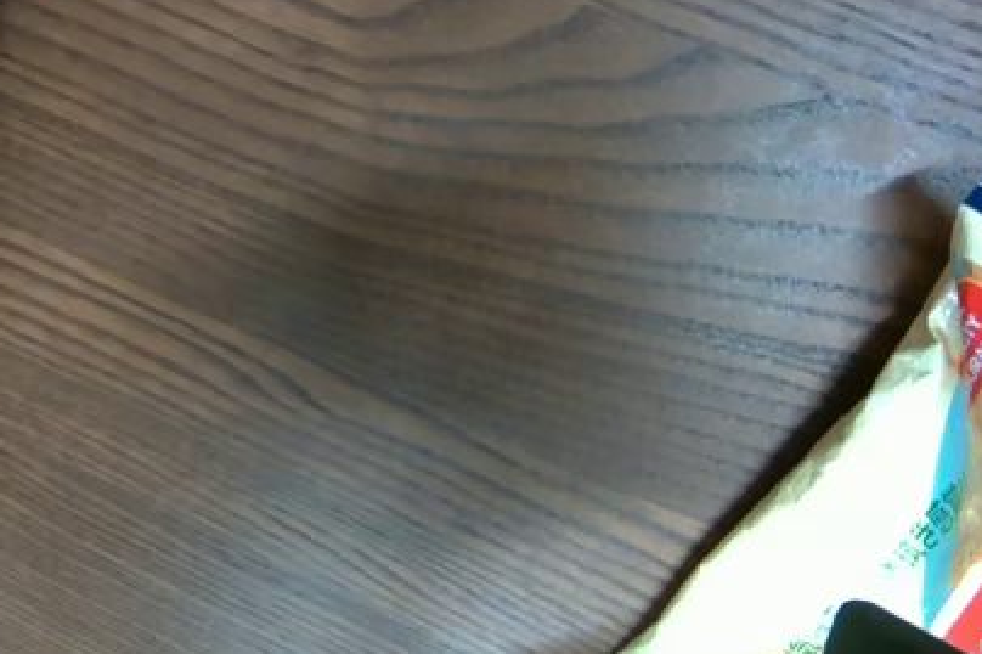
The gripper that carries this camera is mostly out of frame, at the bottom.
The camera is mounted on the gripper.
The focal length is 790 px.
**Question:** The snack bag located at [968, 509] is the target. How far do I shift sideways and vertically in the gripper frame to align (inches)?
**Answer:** right by 5.3 in and down by 1.5 in

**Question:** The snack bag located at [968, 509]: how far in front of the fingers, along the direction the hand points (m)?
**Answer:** 0.078 m

